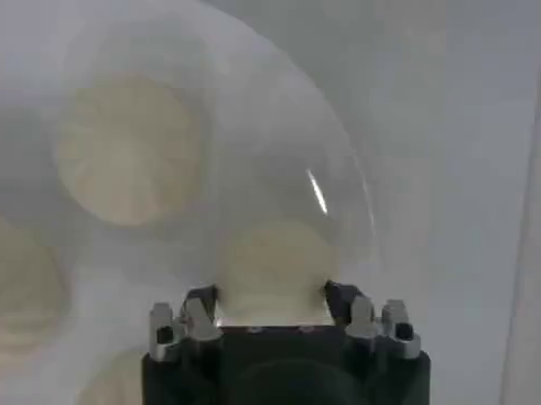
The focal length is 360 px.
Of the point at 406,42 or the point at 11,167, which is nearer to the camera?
the point at 11,167

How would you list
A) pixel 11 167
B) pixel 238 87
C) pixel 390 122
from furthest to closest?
pixel 390 122
pixel 238 87
pixel 11 167

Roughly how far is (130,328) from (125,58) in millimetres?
158

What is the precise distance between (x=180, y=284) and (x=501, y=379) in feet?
0.966

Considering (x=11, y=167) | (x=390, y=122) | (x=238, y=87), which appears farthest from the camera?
(x=390, y=122)

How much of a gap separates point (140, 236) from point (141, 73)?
9.6cm

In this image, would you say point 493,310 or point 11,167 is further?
point 493,310

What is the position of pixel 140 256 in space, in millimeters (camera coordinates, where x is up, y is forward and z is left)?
(-33, 212, 78)

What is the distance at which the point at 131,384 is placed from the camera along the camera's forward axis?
0.206m

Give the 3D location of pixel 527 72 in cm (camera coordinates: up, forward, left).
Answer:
(11.4, 32.4, -22.5)

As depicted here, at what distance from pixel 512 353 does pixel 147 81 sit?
1.193 ft

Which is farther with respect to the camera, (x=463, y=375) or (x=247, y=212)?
(x=463, y=375)

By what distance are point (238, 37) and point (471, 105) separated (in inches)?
7.94

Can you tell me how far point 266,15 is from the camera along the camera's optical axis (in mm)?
238

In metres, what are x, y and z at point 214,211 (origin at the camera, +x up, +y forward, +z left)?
(-0.006, 0.227, 0.036)

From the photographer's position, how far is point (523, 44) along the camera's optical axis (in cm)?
32.2

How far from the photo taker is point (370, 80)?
26.8cm

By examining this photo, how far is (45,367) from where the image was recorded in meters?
0.194

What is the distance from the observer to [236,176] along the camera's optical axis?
0.760 ft

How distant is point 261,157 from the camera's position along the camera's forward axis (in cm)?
23.6

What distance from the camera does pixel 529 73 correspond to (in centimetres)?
32.5

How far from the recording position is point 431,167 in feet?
0.945

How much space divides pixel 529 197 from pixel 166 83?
0.317 metres
